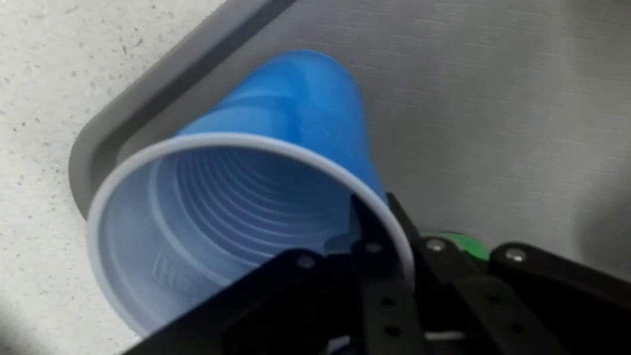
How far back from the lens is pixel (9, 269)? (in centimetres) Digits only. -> 31.8
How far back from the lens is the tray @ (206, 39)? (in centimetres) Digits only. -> 21.3
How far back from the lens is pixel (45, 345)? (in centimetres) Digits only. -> 35.9
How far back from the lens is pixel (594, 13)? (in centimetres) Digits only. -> 21.8
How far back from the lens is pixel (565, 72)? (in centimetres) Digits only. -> 23.2
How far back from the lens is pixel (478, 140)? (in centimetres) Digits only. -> 25.2
